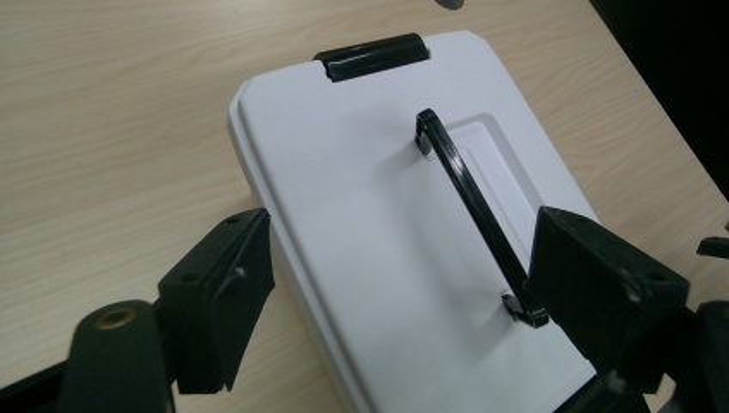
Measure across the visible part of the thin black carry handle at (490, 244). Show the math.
Real size: about 11.3 cm
Edges: (420, 114), (535, 326)
Size in pixels = sqrt((535 - 420)^2 + (326 - 114)^2) = 241 px
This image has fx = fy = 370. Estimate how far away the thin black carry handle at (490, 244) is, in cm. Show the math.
Depth = focal length * real size / size in pixels = 370 * 11.3 / 241 = 17.3 cm
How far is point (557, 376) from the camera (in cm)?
18.8
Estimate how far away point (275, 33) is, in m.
0.368
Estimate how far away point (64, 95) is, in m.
0.294
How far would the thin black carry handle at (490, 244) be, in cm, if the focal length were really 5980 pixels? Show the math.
Depth = focal length * real size / size in pixels = 5980 * 11.3 / 241 = 280.4 cm
